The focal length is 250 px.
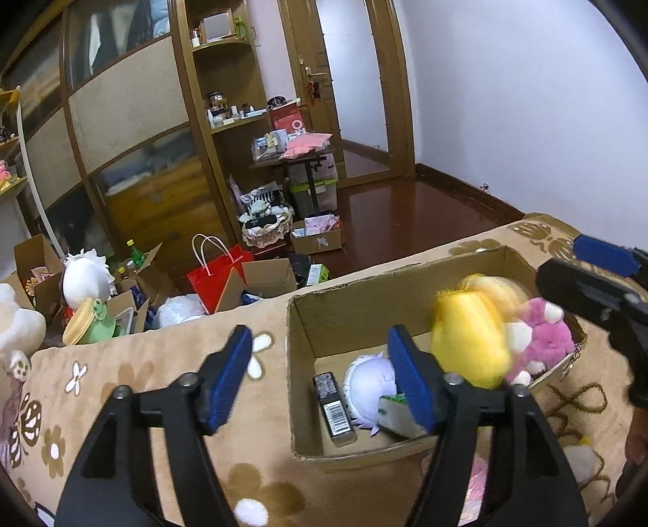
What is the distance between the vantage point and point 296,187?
1.418m

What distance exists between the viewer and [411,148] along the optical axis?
1.874m

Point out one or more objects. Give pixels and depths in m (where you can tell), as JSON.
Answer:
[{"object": "pink plush", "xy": [542, 340]}, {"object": "cardboard box", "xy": [344, 316], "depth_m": 0.244}, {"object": "dark tissue pack", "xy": [334, 405], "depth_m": 0.188}, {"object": "blurred yellow plush", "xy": [470, 336]}, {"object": "red bag", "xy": [220, 275], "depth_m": 0.748}, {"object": "white plush", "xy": [366, 383], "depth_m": 0.198}]

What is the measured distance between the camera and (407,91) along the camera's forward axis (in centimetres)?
157.2

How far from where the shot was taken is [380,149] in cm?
186.2

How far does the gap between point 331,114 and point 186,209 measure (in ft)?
3.879

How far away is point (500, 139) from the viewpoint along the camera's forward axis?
1.050 metres

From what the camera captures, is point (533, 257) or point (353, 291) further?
point (533, 257)

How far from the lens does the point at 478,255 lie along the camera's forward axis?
0.725ft

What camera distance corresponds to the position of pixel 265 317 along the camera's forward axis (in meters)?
0.361

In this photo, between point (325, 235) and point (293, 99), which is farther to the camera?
point (293, 99)

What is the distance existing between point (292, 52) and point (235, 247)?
142.9 centimetres

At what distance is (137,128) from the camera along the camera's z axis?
30.90 inches

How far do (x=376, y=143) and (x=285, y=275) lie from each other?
62.05 inches

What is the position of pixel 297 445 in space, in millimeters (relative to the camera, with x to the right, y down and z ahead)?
(-14, 107, 121)

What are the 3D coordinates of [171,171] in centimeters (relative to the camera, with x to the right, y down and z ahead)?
(-75.3, -47.3, 103.3)

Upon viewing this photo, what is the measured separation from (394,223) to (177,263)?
129.8 cm
